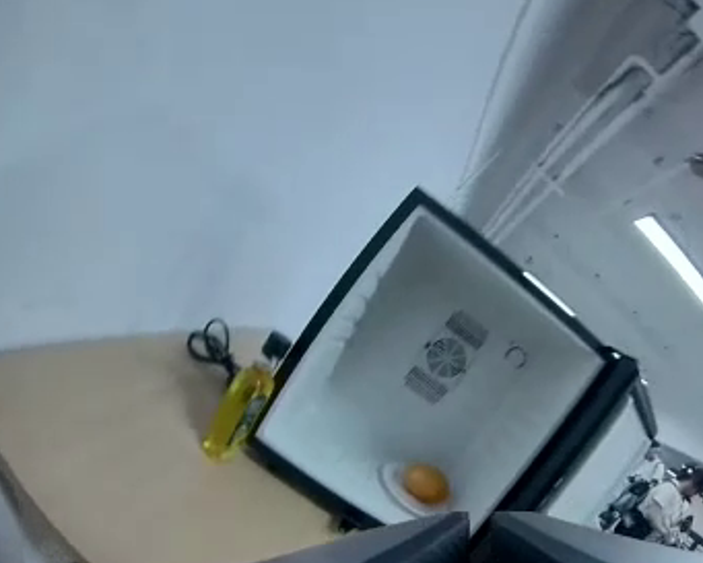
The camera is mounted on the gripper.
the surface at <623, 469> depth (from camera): 40 centimetres
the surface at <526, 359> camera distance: 55 centimetres
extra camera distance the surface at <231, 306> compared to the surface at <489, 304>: 27 centimetres
